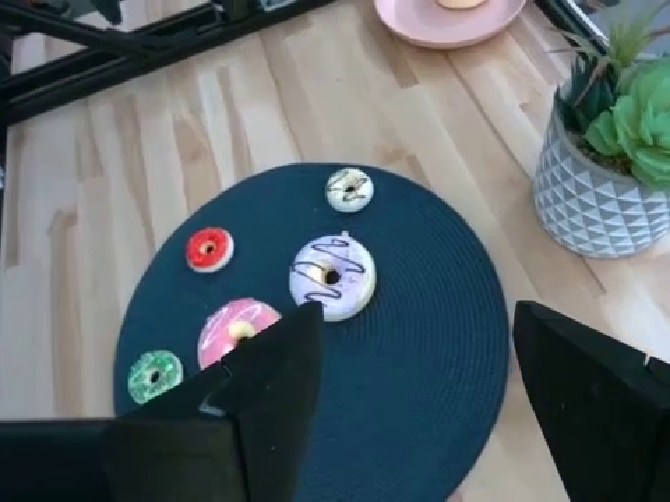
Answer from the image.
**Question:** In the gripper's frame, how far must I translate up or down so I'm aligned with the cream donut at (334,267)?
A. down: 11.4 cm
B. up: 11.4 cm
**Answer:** A. down: 11.4 cm

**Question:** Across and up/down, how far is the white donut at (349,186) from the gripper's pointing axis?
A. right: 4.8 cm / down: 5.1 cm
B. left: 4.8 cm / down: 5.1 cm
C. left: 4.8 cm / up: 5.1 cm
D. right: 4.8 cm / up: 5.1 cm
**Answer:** B. left: 4.8 cm / down: 5.1 cm

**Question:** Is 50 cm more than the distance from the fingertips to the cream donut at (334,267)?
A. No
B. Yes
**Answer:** B. Yes

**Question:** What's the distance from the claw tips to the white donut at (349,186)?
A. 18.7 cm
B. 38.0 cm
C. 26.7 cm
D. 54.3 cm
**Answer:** B. 38.0 cm

